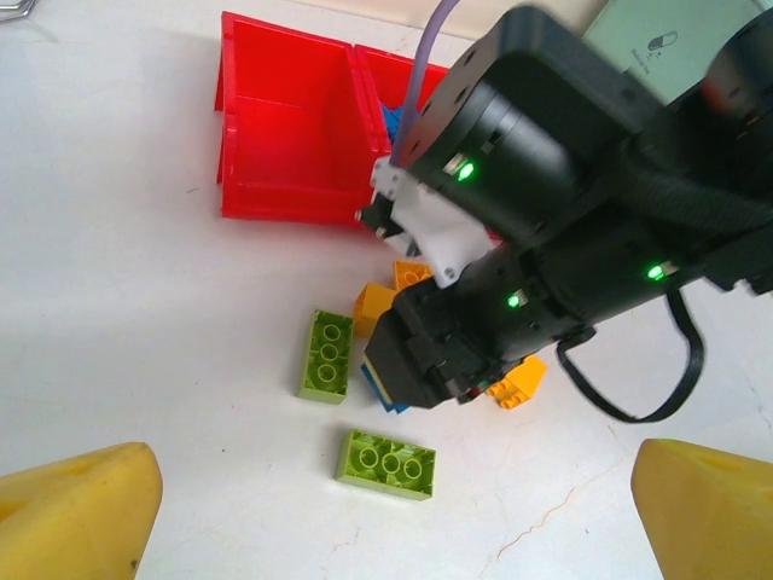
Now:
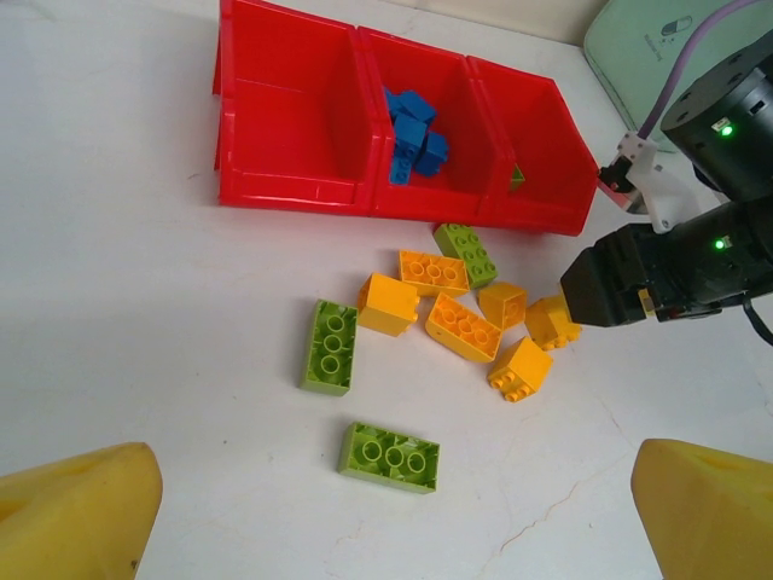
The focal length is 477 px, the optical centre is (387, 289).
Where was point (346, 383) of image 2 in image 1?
[342, 391]
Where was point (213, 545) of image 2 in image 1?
[212, 551]
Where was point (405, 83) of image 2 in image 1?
[400, 99]
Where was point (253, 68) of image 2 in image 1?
[252, 85]
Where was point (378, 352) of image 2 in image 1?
hidden
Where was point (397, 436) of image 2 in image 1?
[394, 443]
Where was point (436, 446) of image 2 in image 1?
[432, 453]
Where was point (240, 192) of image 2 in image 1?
[242, 205]
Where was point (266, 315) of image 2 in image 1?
[264, 325]
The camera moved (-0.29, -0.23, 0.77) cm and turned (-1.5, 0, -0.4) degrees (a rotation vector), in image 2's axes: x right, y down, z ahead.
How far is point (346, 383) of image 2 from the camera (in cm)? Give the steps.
In image 1: (342, 391)
Lens distortion: small
Without the rotation = (342, 391) rotated by (1.5, 0, 0.4) degrees = (342, 378)
Parallax in y = 378 - 383 = -5 px, too small to triangulate
Depth by eye ≈ 32.5 cm
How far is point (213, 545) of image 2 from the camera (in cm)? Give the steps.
In image 1: (212, 551)
Lens distortion: small
Without the rotation = (212, 551) rotated by (1.5, 0, 0.4) degrees = (213, 534)
Parallax in y = 534 - 545 = -11 px
Pixels from centre = 534 - 289 = 245 px
Depth = (focal length * move down - pixels from centre * move ahead) / parallax = (477 * (-0.23) - 245 * 0.77) / (-11) = (-109.71 - 188.65) / (-11) = -298.36 / (-11) = 27.1 cm
